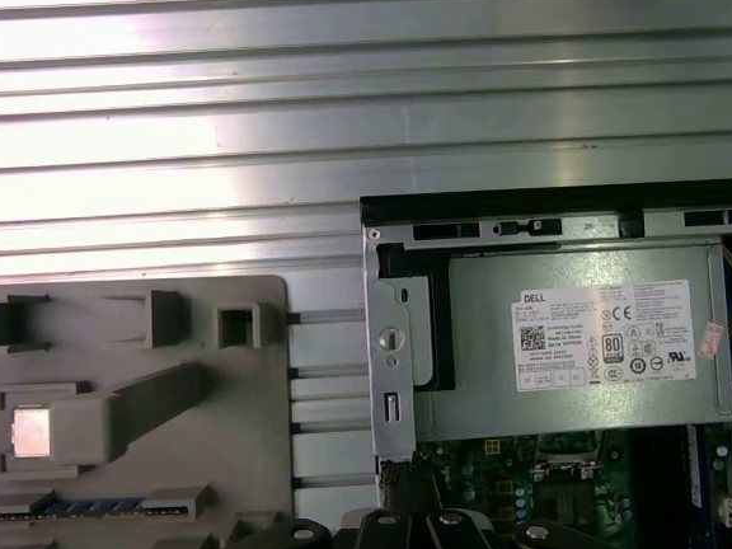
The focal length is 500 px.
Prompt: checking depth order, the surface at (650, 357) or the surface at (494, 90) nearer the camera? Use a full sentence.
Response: Of the surface at (650, 357) and the surface at (494, 90), the lower depth value goes to the surface at (650, 357).

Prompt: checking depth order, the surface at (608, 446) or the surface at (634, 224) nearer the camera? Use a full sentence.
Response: Of the surface at (608, 446) and the surface at (634, 224), the lower depth value goes to the surface at (634, 224).

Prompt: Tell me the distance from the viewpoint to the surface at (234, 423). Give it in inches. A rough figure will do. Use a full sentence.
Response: As far as I can tell, the surface at (234, 423) is 14 inches from the camera.

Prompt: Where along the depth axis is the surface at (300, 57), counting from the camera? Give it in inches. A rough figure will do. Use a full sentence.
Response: The surface at (300, 57) has a depth from the camera of 15 inches.

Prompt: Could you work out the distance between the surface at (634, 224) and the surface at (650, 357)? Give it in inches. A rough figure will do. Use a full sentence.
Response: The estimated distance from the surface at (650, 357) to the surface at (634, 224) is 2 inches.

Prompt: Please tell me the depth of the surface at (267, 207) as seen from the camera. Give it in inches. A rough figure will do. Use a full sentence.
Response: Looking through the camera, the surface at (267, 207) is about 15 inches away.

